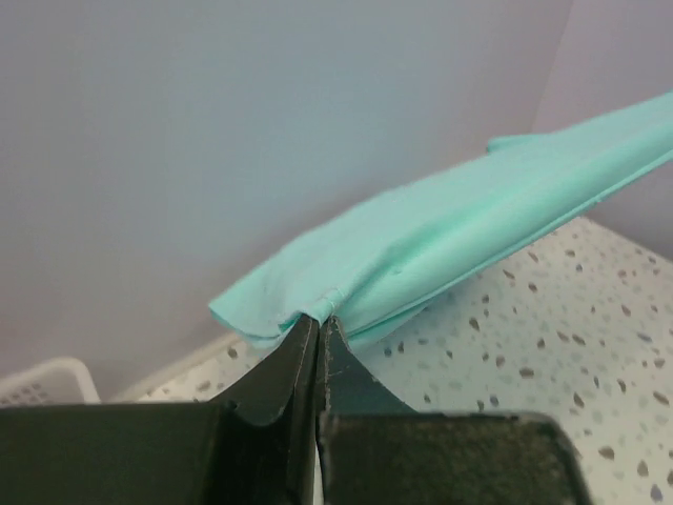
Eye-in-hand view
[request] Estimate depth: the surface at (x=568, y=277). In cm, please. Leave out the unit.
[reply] 71.5
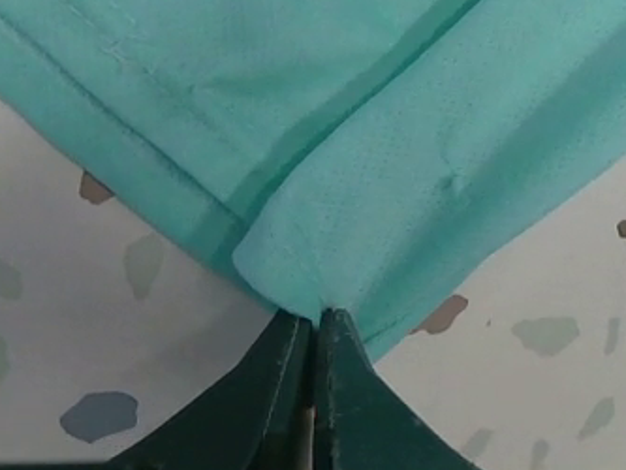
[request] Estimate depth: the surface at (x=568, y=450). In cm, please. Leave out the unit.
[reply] 20.0
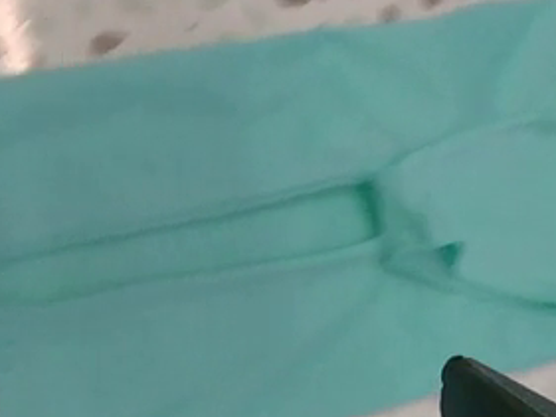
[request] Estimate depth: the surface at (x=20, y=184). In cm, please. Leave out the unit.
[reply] 41.9
